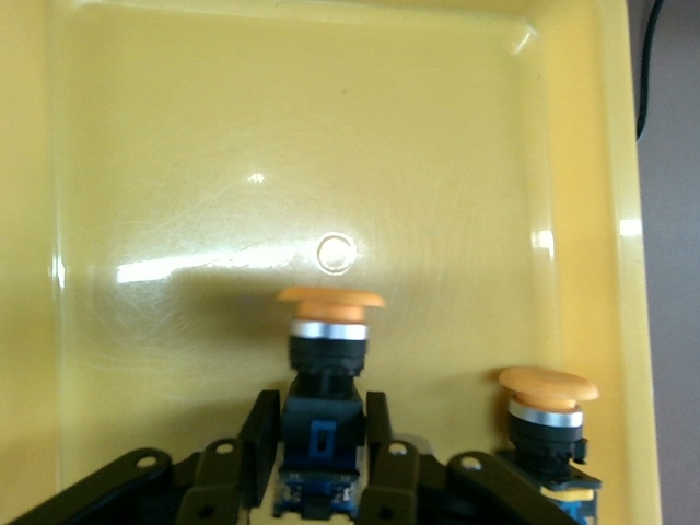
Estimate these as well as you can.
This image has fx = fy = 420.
- lens-to-yellow tray located at (143,131) distance (m): 0.168
- lens-to-orange-capped button located at (327,361) distance (m): 0.145
- lens-to-spot at (109,18) distance (m): 0.167
- lens-to-spot at (278,188) distance (m): 0.180
